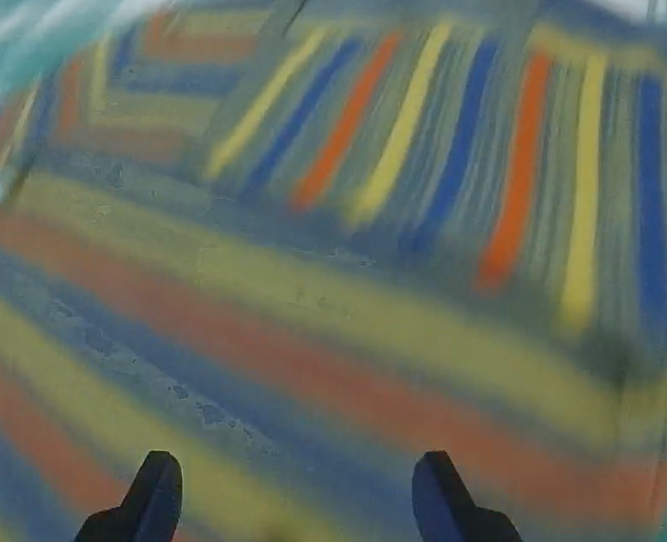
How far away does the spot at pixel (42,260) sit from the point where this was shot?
Depth: 10.1 inches.
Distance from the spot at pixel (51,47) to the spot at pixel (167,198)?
~12.8 inches
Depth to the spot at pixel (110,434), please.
Roughly 7.3 inches from the viewpoint.
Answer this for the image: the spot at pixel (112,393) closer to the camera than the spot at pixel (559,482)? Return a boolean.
False
